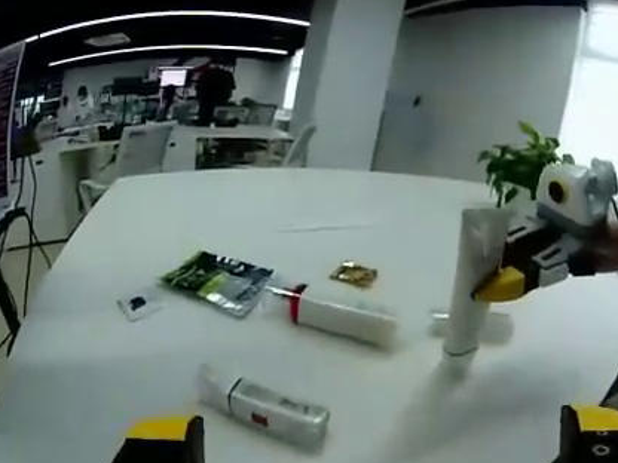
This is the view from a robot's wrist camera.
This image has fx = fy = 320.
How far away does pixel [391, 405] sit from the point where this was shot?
Somewhere near 260 mm.
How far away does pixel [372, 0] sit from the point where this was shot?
Somewhere near 2557 mm.
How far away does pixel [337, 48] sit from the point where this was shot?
Somewhere near 2708 mm.
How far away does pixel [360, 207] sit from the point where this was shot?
Somewhere near 843 mm.
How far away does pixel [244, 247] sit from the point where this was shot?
Somewhere near 556 mm.
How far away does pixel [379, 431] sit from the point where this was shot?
Somewhere near 233 mm.
